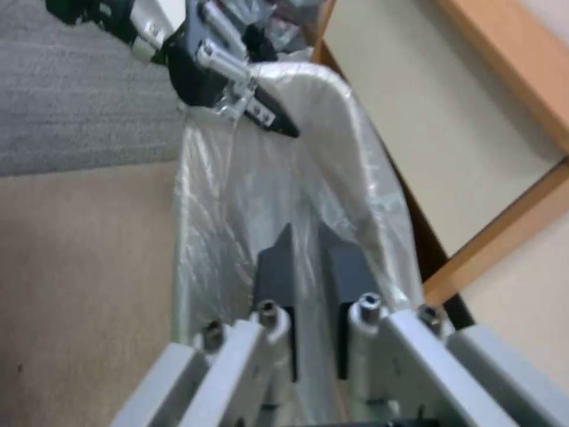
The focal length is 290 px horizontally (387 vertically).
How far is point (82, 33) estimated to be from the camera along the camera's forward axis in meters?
0.695

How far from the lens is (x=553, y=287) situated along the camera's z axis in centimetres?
52.9

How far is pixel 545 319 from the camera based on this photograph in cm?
54.6

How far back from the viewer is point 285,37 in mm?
888

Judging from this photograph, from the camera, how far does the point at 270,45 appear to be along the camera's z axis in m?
0.813
